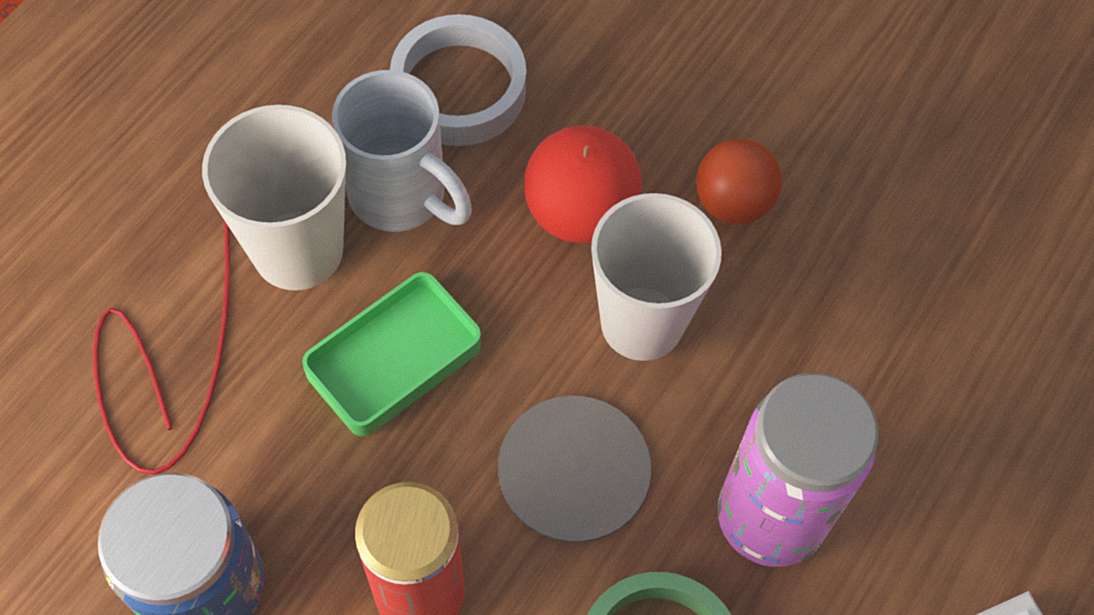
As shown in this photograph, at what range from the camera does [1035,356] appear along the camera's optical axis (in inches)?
37.20

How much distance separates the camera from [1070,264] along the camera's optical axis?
975 mm

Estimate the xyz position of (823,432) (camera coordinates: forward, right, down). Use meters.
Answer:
(0.755, 0.144, 0.065)

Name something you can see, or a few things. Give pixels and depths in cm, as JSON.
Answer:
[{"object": "coaster", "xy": [573, 469], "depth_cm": 89.9}]

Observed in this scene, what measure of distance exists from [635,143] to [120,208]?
1.163 ft

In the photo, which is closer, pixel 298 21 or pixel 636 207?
pixel 636 207

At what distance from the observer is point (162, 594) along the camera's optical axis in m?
0.76

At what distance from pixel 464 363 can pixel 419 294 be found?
57 mm

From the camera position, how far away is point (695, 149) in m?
1.01

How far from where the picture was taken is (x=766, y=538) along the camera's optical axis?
0.83 m

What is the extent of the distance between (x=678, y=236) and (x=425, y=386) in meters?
0.18

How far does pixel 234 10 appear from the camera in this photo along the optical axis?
105.0 centimetres

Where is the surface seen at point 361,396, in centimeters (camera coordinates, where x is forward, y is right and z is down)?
(91.8, -11.8, 5.6)

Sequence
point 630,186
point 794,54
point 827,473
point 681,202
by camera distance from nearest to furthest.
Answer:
1. point 827,473
2. point 681,202
3. point 630,186
4. point 794,54

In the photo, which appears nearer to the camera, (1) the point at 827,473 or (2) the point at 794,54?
(1) the point at 827,473

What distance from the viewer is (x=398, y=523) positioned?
747mm

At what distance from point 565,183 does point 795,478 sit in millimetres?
266

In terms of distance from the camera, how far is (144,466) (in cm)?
89.8
